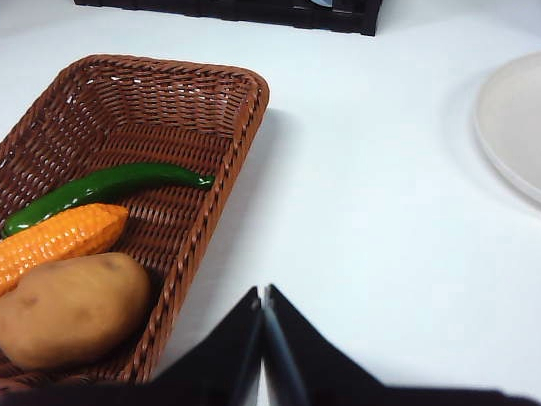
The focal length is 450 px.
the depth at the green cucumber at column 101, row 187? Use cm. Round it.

35 cm

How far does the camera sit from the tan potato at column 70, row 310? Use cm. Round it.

26 cm

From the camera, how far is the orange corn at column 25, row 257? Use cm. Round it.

29 cm

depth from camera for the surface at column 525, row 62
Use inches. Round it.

17 in

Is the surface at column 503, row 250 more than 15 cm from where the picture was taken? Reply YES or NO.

YES

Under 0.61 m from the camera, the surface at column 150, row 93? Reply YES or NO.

YES

